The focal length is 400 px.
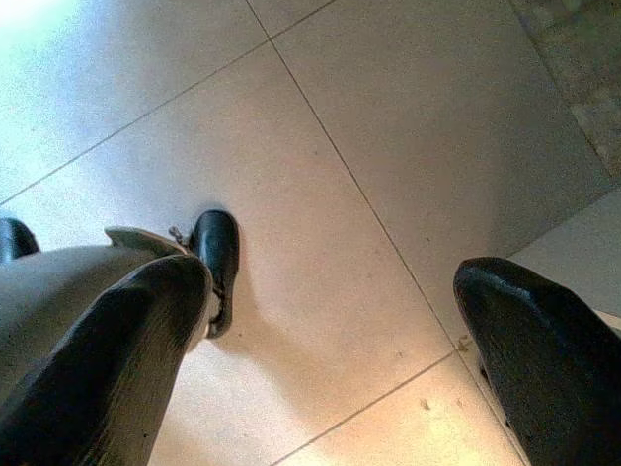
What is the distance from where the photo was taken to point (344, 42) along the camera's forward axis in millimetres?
609

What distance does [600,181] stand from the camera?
0.674 meters

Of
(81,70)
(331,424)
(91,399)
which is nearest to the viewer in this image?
(91,399)

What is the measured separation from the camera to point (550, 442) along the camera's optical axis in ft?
0.230

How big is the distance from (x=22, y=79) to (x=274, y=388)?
0.619 m

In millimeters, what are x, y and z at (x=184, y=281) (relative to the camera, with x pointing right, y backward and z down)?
(-28, -88, 11)

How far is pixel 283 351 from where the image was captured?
0.657m

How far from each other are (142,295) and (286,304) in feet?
1.922

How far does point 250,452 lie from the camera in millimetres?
675

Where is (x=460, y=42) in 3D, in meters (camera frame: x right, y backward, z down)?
(0.238, -0.628, -0.303)

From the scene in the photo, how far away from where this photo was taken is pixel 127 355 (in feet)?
0.209

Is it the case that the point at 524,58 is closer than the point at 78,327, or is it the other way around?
the point at 78,327

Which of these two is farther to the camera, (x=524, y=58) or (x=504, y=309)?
(x=524, y=58)

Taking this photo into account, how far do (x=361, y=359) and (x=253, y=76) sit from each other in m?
0.490

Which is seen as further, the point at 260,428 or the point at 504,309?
the point at 260,428

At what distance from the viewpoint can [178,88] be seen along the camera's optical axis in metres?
0.597

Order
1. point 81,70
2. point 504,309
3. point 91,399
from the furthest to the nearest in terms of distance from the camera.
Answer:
point 81,70 > point 504,309 > point 91,399

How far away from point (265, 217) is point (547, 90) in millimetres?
511

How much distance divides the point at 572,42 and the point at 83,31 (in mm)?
769

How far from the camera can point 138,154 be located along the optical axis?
60.5 centimetres

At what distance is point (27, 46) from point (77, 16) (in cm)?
8.7

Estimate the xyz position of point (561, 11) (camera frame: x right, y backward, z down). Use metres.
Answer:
(0.405, -0.638, -0.358)

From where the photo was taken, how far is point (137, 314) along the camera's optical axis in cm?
6.9
